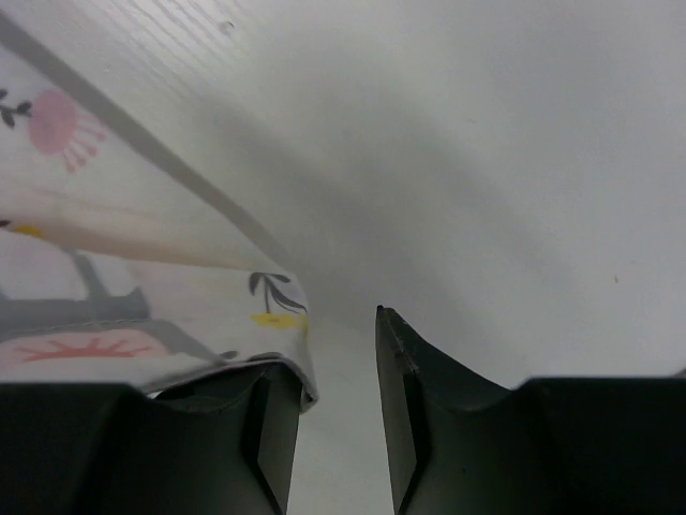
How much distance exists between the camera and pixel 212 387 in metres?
0.076

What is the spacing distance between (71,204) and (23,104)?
0.111 ft

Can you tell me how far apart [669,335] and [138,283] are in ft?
0.899

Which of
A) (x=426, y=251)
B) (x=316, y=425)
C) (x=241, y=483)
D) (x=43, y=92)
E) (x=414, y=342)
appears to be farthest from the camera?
(x=316, y=425)

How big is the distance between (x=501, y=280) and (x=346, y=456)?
0.121 m

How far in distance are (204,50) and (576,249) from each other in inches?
7.10

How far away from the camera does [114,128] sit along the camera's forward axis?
0.141 metres

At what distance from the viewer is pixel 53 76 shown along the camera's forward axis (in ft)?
0.433

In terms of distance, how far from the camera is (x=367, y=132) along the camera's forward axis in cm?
16.0

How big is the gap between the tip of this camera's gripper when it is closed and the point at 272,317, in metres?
0.038

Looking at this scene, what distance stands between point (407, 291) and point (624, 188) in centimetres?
11.0

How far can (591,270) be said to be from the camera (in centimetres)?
20.6

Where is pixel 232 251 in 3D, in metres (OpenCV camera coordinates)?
(-0.042, -0.002, 0.166)

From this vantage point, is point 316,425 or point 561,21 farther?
point 316,425

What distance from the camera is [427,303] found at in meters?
0.194

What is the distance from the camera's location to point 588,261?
0.204 m

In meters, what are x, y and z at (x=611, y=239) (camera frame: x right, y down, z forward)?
(0.131, -0.008, 0.201)

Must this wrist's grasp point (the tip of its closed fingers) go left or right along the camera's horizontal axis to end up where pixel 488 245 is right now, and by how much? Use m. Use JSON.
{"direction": "right", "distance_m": 0.067}

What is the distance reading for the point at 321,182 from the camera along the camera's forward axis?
0.536 feet

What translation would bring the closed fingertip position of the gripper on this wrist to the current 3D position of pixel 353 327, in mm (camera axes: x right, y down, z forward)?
(6, 12, 42)

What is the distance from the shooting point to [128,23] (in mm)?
132

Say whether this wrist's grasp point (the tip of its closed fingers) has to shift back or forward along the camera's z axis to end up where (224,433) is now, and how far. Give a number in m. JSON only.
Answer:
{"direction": "back", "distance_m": 0.098}

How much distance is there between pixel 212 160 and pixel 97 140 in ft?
0.125

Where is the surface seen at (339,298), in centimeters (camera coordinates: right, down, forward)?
(0.0, 1.9, 18.4)

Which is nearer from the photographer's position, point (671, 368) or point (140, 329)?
point (140, 329)

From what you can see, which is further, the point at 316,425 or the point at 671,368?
the point at 671,368

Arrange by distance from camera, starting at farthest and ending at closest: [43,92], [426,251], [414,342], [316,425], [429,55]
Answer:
[316,425], [426,251], [429,55], [43,92], [414,342]
